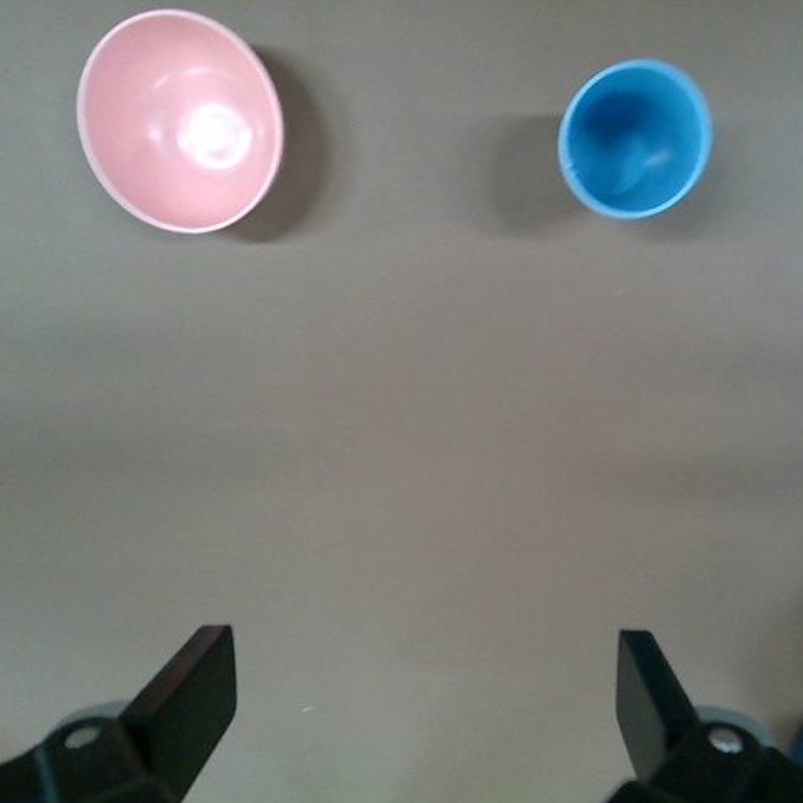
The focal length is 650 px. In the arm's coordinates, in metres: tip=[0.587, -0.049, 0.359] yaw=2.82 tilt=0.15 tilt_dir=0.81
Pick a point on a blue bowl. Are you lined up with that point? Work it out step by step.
Blue bowl: at (633, 138)
Spot straight below the gripper: (487, 365)
Offset right in the picture ≈ 0.106 m
Offset up in the picture ≈ 0.165 m
Picture right, in the arm's axes = (cos(yaw), sin(yaw)) = (cos(2.82), sin(2.82)) = (-0.949, 0.316)
Picture up, in the arm's axes = (-sin(yaw), cos(yaw)) = (-0.316, -0.949)
Move = offset right * picture right + offset up * picture up = 0.106 * (-0.949, 0.316) + 0.165 * (-0.316, -0.949) = (-0.153, -0.123) m
New position = tip + move = (0.587, -0.049) + (-0.153, -0.123) = (0.434, -0.172) m
Distance to move = sqrt((-0.153)^2 + (-0.123)^2) = 0.196 m
Lined up (within 0.02 m)? 0.196 >= 0.02, so no
